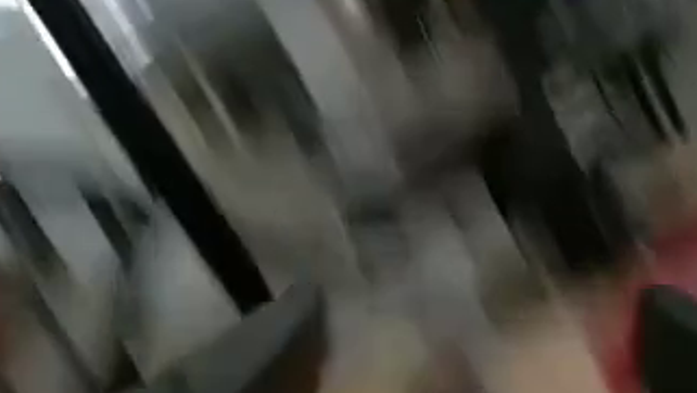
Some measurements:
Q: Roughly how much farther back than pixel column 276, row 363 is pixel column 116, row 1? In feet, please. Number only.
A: 12.7
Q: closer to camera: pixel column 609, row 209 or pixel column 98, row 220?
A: pixel column 609, row 209
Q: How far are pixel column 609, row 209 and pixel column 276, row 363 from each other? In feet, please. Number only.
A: 2.4
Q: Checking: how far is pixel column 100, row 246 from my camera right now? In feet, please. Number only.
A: 12.4
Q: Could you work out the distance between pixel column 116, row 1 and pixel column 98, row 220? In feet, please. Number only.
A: 3.9
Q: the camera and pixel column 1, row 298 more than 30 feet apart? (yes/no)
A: no
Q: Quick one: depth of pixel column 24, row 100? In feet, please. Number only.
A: 12.2
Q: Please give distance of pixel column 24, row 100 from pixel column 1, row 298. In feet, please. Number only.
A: 3.2
